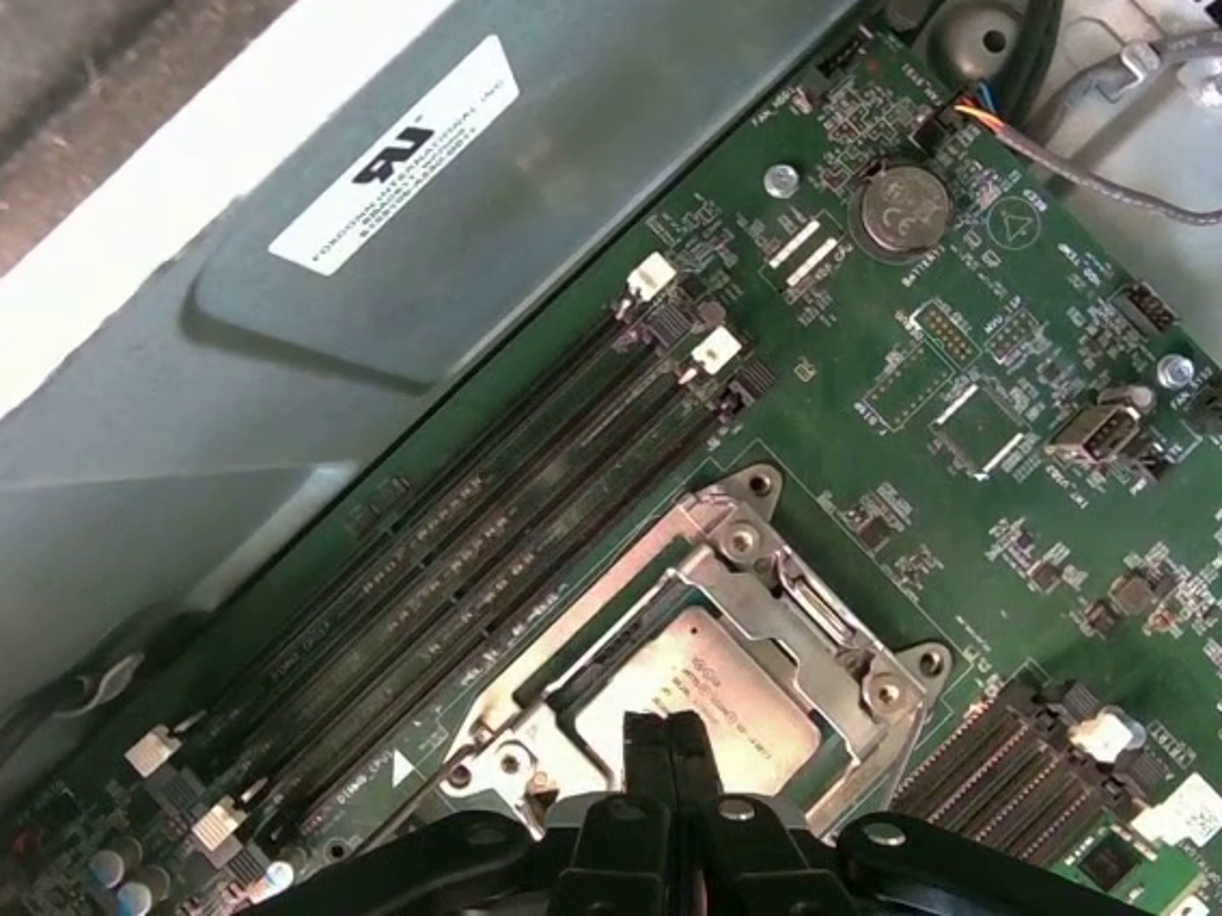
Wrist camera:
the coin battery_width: 2 cm
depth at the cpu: 18 cm
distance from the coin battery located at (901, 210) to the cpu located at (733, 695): 11 cm
